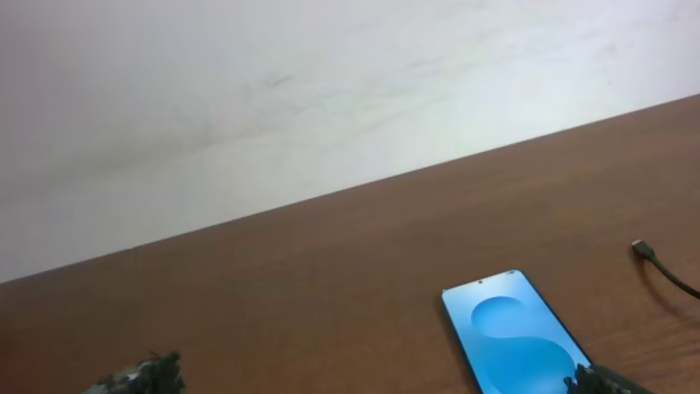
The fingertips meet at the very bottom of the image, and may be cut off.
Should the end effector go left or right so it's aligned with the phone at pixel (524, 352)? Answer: Right, no doubt.
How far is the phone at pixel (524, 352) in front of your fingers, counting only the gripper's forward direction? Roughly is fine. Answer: Something like 0.16 m.
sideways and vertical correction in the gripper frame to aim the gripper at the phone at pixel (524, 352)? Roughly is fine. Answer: The gripper should go 0.10 m right and 0.14 m down.
